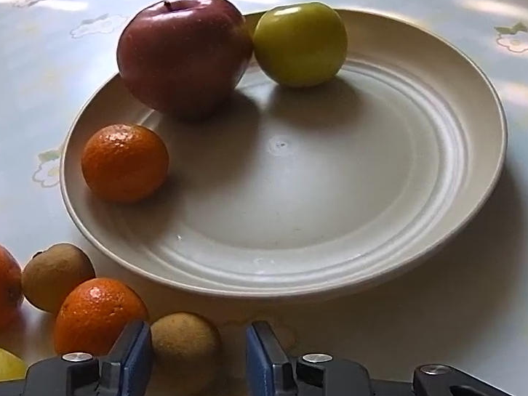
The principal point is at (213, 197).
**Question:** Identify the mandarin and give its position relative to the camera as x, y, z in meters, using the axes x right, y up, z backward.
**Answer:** (-0.030, 0.019, -0.227)

